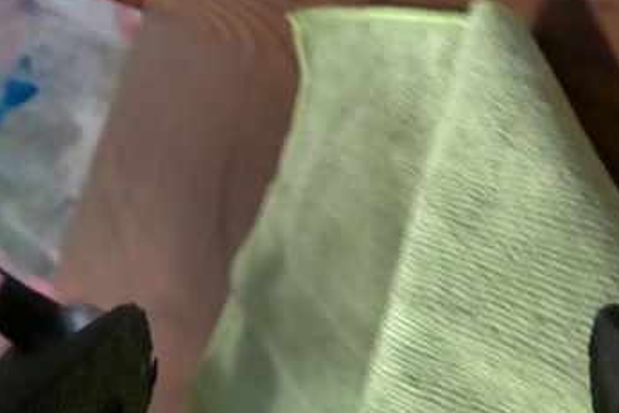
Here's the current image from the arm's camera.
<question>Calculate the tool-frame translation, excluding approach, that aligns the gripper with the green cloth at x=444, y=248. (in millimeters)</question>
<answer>right by 22 mm / down by 26 mm</answer>
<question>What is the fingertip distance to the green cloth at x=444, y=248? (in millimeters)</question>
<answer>74 mm</answer>
